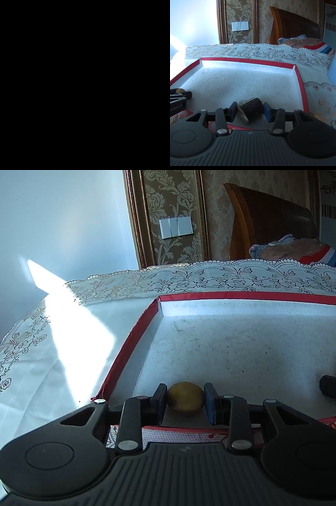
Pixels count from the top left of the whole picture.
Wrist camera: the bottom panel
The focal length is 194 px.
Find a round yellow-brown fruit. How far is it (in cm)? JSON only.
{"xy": [185, 397], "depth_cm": 13.4}
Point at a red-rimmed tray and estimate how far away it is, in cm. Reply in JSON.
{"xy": [239, 295], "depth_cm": 26.4}
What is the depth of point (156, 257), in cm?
76.9
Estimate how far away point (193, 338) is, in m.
0.241
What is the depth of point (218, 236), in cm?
99.0
